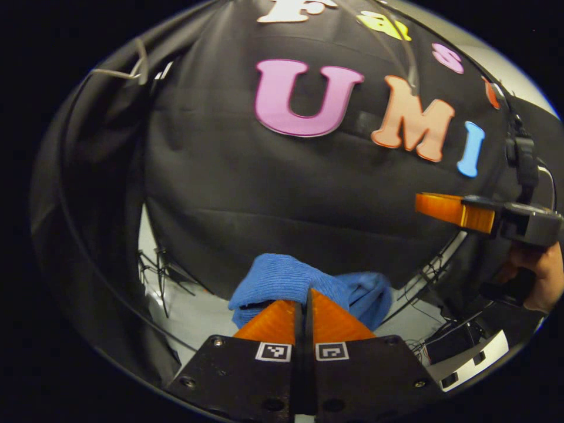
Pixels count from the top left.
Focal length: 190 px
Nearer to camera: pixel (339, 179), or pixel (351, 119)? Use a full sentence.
Comparing how far pixel (339, 179) and pixel (351, 119) are from the camera, the nearer is pixel (351, 119).

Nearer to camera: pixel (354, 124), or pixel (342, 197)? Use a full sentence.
Comparing how far pixel (354, 124) and pixel (342, 197) are from the camera, the nearer is pixel (354, 124).

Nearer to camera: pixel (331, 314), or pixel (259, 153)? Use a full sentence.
Comparing how far pixel (331, 314) and pixel (259, 153) are from the camera, the nearer is pixel (331, 314).

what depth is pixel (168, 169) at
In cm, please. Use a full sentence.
Pixel (168, 169) lies at roughly 50 centimetres from the camera.

